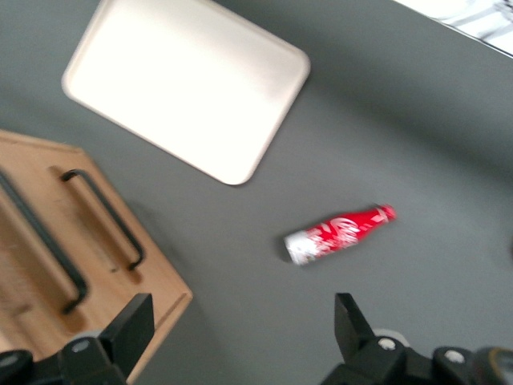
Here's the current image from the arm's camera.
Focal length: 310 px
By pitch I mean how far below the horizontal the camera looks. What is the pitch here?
87 degrees
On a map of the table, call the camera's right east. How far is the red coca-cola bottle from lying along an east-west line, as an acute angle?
21 degrees
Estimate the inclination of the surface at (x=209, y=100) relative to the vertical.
90 degrees
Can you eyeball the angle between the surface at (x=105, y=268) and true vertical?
1 degree
